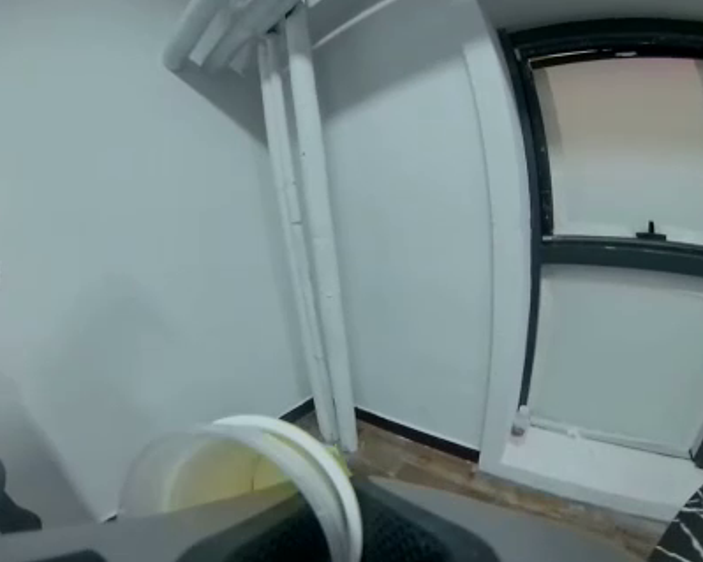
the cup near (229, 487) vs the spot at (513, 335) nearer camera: The cup near (229, 487)
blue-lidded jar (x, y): Not visible
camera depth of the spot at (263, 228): 1.353 m
